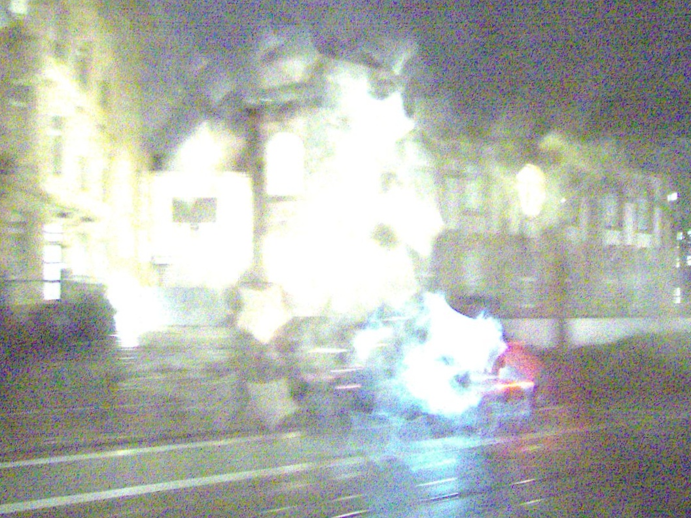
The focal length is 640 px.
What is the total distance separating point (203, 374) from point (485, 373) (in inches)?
218

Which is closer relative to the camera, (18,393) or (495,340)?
(495,340)

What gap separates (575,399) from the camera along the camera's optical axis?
11512 mm

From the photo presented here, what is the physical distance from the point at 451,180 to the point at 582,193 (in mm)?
7821

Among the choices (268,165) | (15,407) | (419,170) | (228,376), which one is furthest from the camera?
(419,170)

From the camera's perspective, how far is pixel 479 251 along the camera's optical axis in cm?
2620

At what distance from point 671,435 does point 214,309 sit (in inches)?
1155

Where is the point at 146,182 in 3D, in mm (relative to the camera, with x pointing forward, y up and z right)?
(38142, 4367, -11800)

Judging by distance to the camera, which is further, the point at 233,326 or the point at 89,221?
the point at 89,221

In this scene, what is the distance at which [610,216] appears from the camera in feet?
102

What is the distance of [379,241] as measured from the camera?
76.1 ft

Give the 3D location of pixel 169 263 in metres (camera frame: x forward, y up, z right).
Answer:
(38.19, -0.31, -10.53)

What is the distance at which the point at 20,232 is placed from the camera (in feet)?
65.5

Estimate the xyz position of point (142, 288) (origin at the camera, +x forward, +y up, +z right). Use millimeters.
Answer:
(34541, -1534, -11002)

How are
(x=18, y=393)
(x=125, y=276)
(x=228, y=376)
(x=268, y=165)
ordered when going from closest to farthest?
(x=18, y=393)
(x=228, y=376)
(x=268, y=165)
(x=125, y=276)

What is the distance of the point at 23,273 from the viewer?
17.6 meters

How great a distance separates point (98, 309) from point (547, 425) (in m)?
15.4

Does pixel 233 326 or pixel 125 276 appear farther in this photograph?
pixel 125 276

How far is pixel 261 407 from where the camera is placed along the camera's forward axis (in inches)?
363

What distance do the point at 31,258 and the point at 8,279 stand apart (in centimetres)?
234

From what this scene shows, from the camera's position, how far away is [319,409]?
9.37 meters

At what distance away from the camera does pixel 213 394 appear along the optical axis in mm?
10141

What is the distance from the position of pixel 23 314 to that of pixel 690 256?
33.9m
